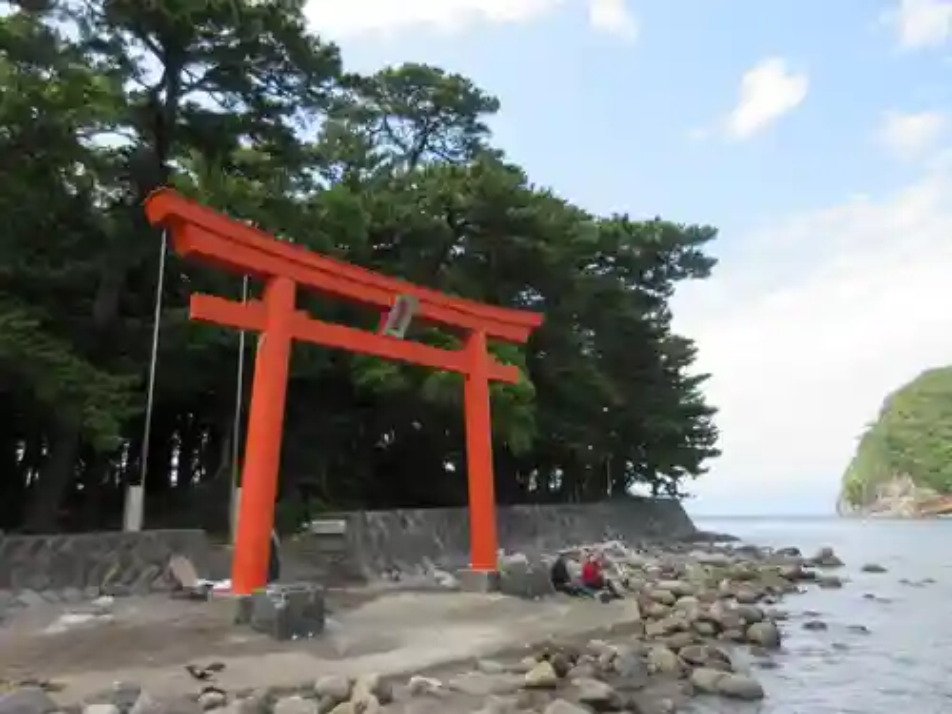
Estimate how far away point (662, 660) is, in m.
9.785
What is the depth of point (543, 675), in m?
8.375
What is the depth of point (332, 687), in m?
7.355
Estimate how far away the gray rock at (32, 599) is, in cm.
1045.3
